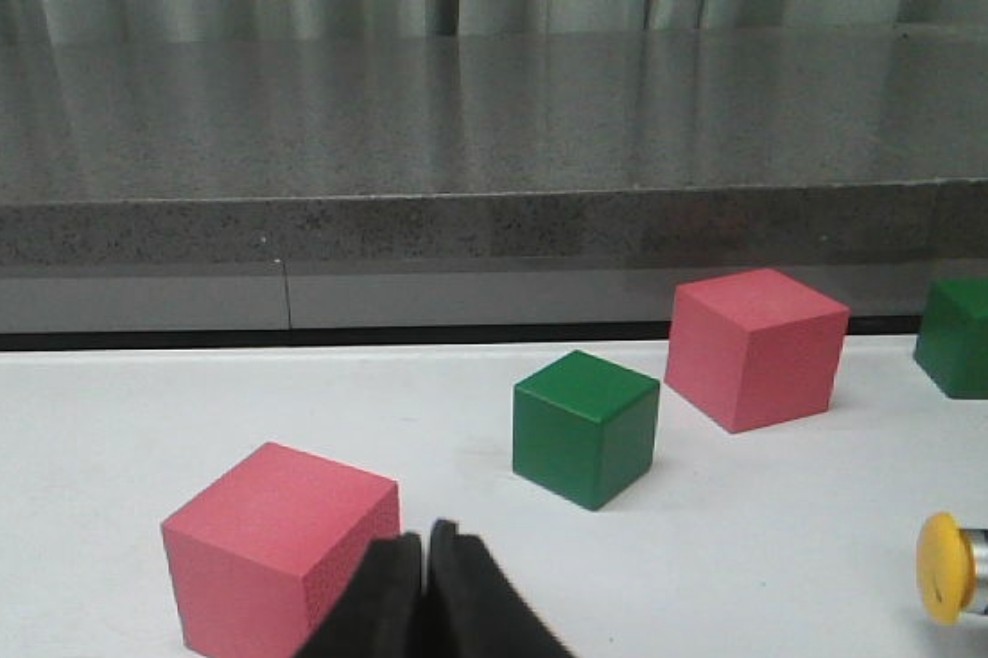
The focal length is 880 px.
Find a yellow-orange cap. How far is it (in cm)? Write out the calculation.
Position in the image: (945, 565)
Endpoints: (945, 513), (945, 623)
Apparent size = 623 - 513 = 110 px
Real size ≈ 3.7 cm
Depth = focal length * real size / apparent size = 880 * 3.7 / 110 = 29.6 cm
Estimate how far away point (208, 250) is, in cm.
52.7
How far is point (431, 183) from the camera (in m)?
0.521
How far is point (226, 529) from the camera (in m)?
0.308
